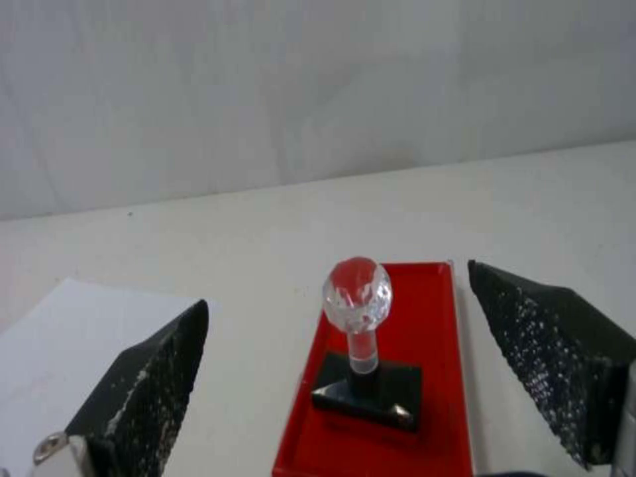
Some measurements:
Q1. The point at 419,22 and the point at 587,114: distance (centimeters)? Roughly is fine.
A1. 21 cm

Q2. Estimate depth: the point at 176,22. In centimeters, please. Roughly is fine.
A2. 39 cm

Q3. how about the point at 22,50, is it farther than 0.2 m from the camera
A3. Yes

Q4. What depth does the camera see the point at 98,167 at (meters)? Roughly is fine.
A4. 0.50 m

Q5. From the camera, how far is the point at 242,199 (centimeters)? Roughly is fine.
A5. 46 cm

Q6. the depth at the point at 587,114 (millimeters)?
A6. 361 mm

